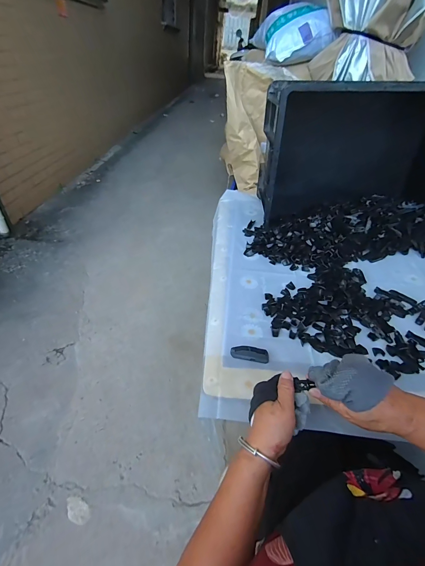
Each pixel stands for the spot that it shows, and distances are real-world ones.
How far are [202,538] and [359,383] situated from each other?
0.858 feet

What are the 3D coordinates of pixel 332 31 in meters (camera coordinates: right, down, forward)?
(0.564, -1.188, 1.299)

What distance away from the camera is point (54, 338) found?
111.1cm

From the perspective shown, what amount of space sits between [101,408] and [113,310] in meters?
0.45

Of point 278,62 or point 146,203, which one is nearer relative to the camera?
point 278,62

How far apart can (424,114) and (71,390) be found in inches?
58.13

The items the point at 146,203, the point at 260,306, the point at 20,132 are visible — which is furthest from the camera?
the point at 146,203

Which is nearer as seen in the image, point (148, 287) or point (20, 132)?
point (148, 287)

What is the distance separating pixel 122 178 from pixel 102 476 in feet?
7.18

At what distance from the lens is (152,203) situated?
207.7 centimetres

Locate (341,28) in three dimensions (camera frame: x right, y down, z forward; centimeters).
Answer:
(58.9, -116.3, 125.7)

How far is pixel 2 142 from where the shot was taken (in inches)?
58.96

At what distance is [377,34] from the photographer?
111.1 centimetres

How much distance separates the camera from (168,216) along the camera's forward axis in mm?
1970

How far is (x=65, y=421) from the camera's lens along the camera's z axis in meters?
0.88

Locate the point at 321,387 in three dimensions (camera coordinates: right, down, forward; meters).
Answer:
(0.138, 0.133, 0.350)

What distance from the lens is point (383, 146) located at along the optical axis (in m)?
1.02

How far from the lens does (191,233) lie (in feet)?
5.93

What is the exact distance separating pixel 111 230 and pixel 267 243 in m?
1.25

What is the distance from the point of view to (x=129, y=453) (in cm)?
82.4

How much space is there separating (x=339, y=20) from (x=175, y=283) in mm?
1397

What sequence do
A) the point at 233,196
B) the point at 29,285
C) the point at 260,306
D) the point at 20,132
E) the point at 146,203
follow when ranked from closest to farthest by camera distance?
the point at 260,306 < the point at 233,196 < the point at 29,285 < the point at 20,132 < the point at 146,203
